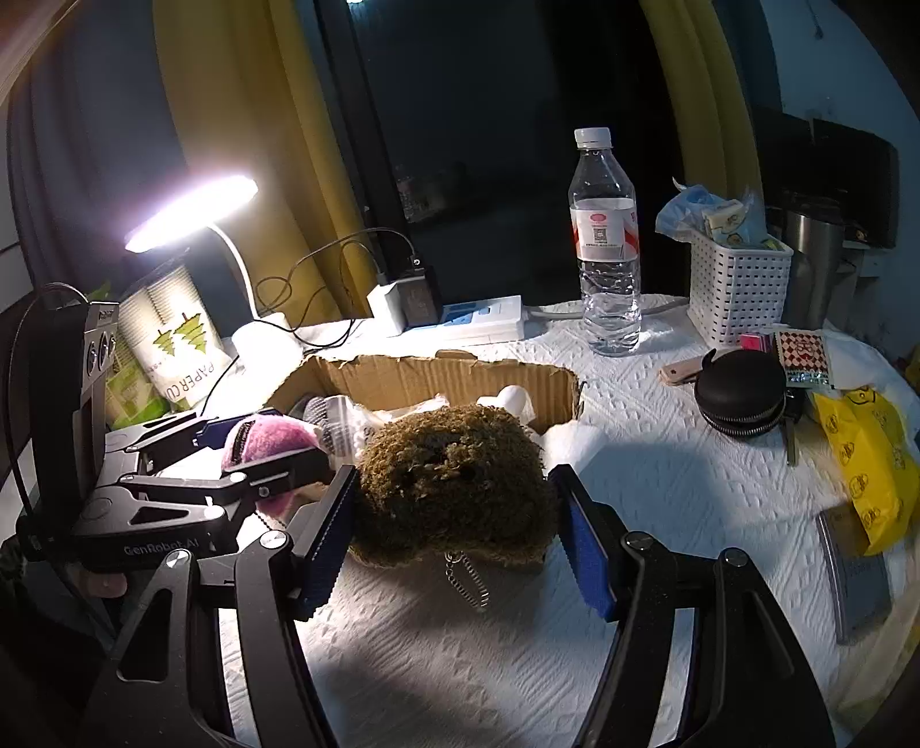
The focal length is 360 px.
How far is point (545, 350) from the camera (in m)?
0.38
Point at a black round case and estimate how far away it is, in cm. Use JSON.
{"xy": [742, 392], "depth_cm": 20.1}
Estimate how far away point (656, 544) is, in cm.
7.0
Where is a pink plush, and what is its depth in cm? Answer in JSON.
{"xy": [265, 437], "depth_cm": 15.9}
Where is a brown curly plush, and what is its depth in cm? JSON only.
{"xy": [453, 477], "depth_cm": 10.1}
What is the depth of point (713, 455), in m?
0.21
